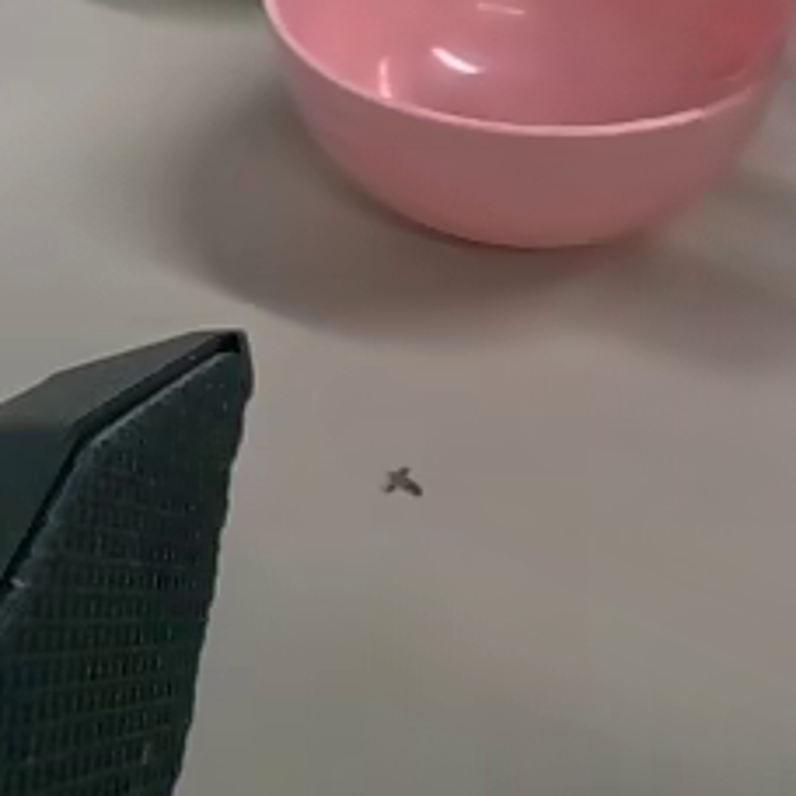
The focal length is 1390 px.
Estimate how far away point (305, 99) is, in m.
0.33
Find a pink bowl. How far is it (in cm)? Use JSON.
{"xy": [539, 64], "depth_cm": 40.0}
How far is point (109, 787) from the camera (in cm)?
7.2
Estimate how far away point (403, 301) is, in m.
0.33
